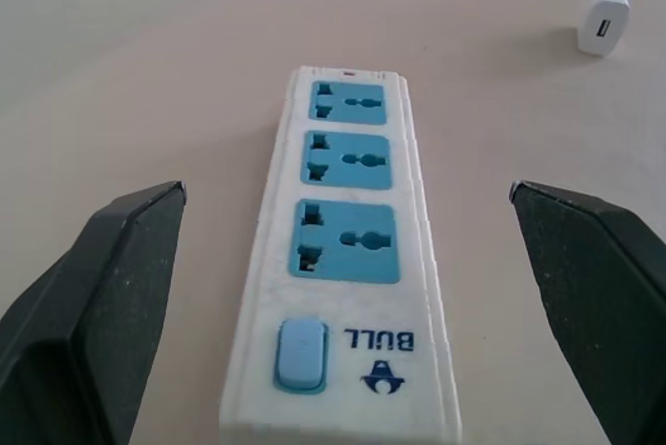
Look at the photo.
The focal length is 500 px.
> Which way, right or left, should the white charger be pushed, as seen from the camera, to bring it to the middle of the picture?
left
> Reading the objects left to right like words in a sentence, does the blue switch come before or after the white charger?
before
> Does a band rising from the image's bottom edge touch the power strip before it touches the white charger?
yes
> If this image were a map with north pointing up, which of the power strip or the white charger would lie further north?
the white charger
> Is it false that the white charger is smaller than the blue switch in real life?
yes
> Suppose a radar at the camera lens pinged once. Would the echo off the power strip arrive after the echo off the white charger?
no
